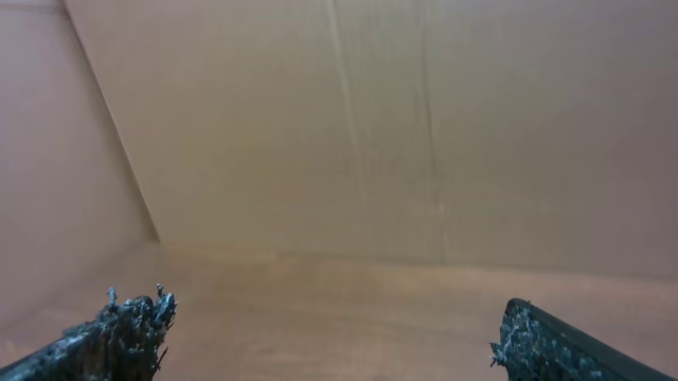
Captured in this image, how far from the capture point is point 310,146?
2.173 ft

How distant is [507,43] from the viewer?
462mm

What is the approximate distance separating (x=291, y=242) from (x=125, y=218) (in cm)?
55.5

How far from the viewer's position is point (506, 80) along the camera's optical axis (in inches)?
18.87

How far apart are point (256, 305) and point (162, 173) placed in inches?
18.62

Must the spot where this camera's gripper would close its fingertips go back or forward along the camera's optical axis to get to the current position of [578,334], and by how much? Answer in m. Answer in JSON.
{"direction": "back", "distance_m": 0.025}

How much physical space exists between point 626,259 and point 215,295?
71.2 cm

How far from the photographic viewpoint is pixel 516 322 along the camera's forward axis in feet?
0.287

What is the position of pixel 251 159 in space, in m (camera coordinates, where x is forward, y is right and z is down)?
(0.740, -0.182, -0.063)

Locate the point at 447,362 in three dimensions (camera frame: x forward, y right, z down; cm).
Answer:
(43.8, 14.3, 22.3)

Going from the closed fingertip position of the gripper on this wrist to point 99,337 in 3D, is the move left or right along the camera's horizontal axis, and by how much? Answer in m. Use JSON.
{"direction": "left", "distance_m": 0.048}

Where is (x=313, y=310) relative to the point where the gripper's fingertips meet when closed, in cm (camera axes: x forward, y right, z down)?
(49.7, -4.0, 17.5)

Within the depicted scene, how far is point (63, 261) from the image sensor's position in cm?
86.0

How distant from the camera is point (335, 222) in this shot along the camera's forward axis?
2.317 ft

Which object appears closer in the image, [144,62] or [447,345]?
[447,345]

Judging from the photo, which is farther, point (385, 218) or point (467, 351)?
point (385, 218)

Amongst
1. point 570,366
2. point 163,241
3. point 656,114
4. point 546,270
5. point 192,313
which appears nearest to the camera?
point 570,366

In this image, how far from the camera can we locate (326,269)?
2.306 feet

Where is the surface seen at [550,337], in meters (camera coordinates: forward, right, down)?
(0.074, 0.046, 0.032)

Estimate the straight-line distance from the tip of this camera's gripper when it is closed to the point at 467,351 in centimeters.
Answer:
43.0

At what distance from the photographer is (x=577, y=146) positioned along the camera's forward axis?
472 millimetres

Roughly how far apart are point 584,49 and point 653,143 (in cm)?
15.0

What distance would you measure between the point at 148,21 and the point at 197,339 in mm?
645

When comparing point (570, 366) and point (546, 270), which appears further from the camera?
point (546, 270)

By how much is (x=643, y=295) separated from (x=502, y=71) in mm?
363

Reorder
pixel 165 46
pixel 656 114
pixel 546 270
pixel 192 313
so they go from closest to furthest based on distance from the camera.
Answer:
pixel 656 114, pixel 546 270, pixel 192 313, pixel 165 46

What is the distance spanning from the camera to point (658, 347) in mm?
396
